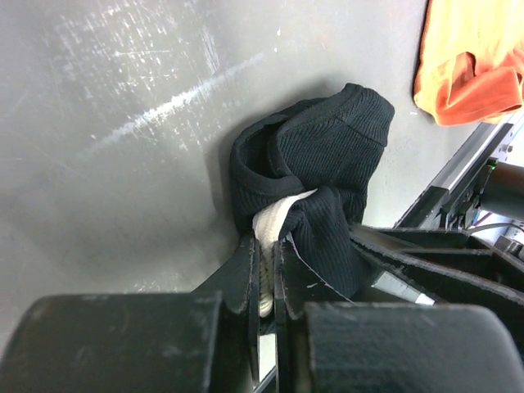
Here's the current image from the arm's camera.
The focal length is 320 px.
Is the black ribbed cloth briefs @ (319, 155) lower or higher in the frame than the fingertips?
higher
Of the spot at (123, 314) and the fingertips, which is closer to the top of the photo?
the fingertips
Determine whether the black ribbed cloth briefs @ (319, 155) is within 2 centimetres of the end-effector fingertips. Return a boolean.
false
